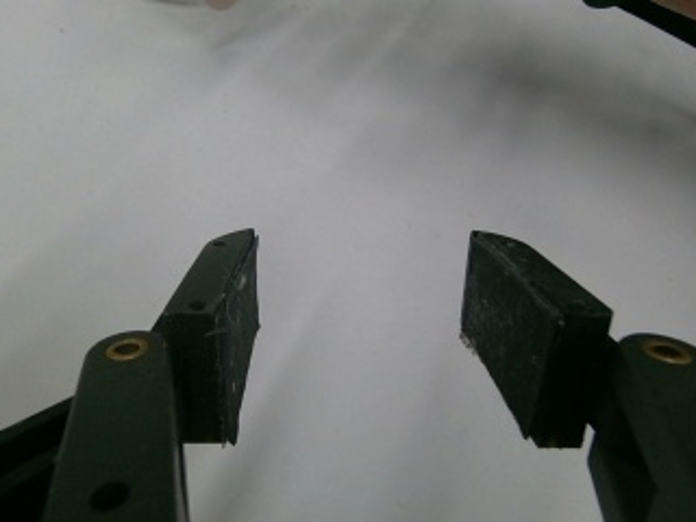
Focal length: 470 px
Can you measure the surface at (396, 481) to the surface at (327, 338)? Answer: 5.4 centimeters
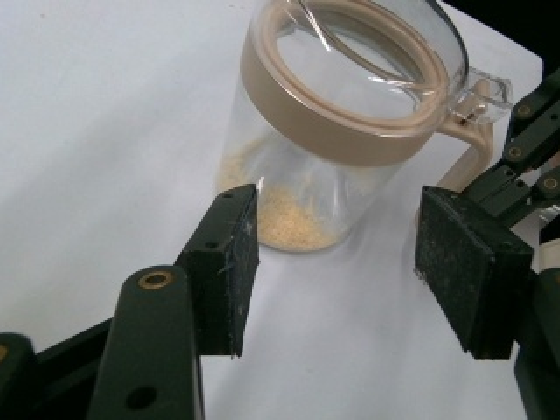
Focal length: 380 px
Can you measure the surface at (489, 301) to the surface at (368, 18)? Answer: 12.6 centimeters
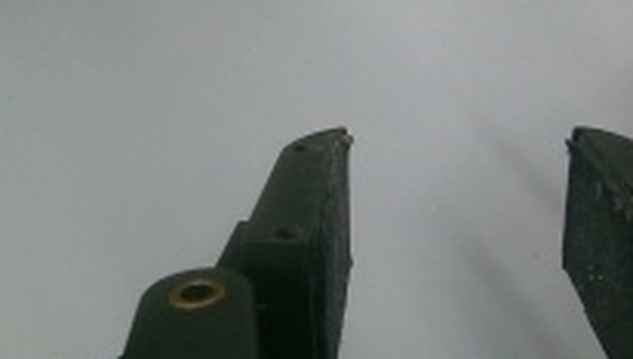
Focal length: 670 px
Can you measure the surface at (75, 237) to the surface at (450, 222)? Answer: 10.3 centimeters
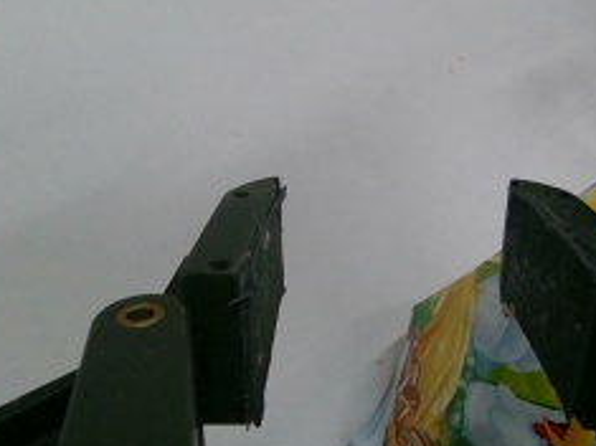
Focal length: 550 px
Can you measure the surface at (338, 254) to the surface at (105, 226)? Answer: 8.8 centimeters
